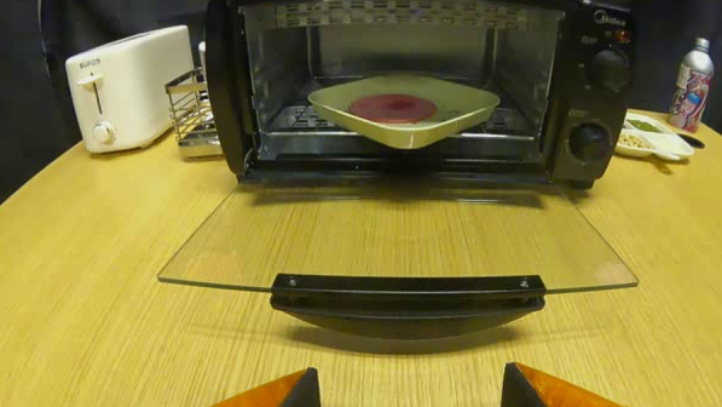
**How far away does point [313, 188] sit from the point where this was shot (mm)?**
Maybe 374 mm.

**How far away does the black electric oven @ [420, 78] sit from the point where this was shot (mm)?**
Maybe 411 mm.

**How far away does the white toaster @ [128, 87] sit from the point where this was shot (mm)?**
Maybe 423 mm.

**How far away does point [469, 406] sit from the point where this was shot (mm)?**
Maybe 175 mm.

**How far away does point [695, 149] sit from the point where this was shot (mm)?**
Maybe 432 mm.

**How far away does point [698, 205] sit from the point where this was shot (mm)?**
Maybe 310 mm.

